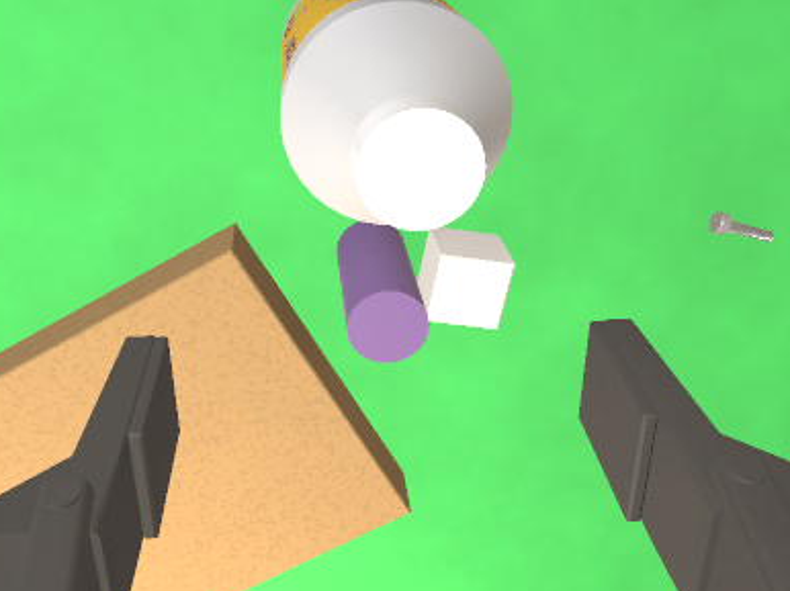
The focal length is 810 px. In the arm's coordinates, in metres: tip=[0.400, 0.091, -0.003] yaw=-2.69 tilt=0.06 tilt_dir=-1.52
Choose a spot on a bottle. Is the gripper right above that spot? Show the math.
Bottle: at (387, 97)
Spot straight below the gripper: (347, 205)
Offset right in the picture: about 0.009 m
Offset up in the picture: about 0.035 m
Picture right, in the arm's axes = (cos(yaw), sin(yaw)) = (cos(-2.69), sin(-2.69)) = (-0.900, -0.436)
Picture up, in the arm's axes = (-sin(yaw), cos(yaw)) = (0.436, -0.900)
Move = offset right * picture right + offset up * picture up = 0.009 * (-0.900, -0.436) + 0.035 * (0.436, -0.900) = (0.007, -0.035) m
Target = tip + move = (0.400, 0.091) + (0.007, -0.035) = (0.407, 0.056) m
Length of the move = sqrt(0.007^2 + (-0.035)^2) = 0.036 m
Lined up (within 0.02 m)? 0.036 >= 0.02, so no
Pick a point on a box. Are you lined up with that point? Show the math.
Box: at (242, 438)
Spot straight below the gripper: (347, 205)
Offset right in the picture: about -0.042 m
Offset up in the picture: about -0.139 m
Picture right, in the arm's axes = (cos(yaw), sin(yaw)) = (cos(-2.69), sin(-2.69)) = (-0.900, -0.436)
Picture up, in the arm's axes = (-sin(yaw), cos(yaw)) = (0.436, -0.900)
Move = offset right * picture right + offset up * picture up = -0.042 * (-0.900, -0.436) + (-0.139) * (0.436, -0.900) = (-0.023, 0.143) m
Target = tip + move = (0.400, 0.091) + (-0.023, 0.143) = (0.377, 0.234) m
Length of the move = sqrt((-0.023)^2 + 0.143^2) = 0.145 m
Lined up (within 0.02 m)? 0.145 >= 0.02, so no
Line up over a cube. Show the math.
Cube: at (465, 277)
Spot straight below the gripper: (347, 205)
Offset right in the picture: about 0.051 m
Offset up in the picture: about -0.065 m
Picture right, in the arm's axes = (cos(yaw), sin(yaw)) = (cos(-2.69), sin(-2.69)) = (-0.900, -0.436)
Picture up, in the arm's axes = (-sin(yaw), cos(yaw)) = (0.436, -0.900)
Move = offset right * picture right + offset up * picture up = 0.051 * (-0.900, -0.436) + (-0.065) * (0.436, -0.900) = (-0.074, 0.036) m
Target = tip + move = (0.400, 0.091) + (-0.074, 0.036) = (0.326, 0.127) m
Length of the move = sqrt((-0.074)^2 + 0.036^2) = 0.082 m
Lined up before moving (within 0.02 m)? 0.082 >= 0.02, so no
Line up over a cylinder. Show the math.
Cylinder: at (379, 293)
Spot straight below the gripper: (347, 205)
Offset right in the picture: about 0.014 m
Offset up in the picture: about -0.052 m
Picture right, in the arm's axes = (cos(yaw), sin(yaw)) = (cos(-2.69), sin(-2.69)) = (-0.900, -0.436)
Picture up, in the arm's axes = (-sin(yaw), cos(yaw)) = (0.436, -0.900)
Move = offset right * picture right + offset up * picture up = 0.014 * (-0.900, -0.436) + (-0.052) * (0.436, -0.900) = (-0.035, 0.041) m
Target = tip + move = (0.400, 0.091) + (-0.035, 0.041) = (0.365, 0.132) m
Length of the move = sqrt((-0.035)^2 + 0.041^2) = 0.054 m
Lined up before moving (within 0.02 m)? 0.054 >= 0.02, so no
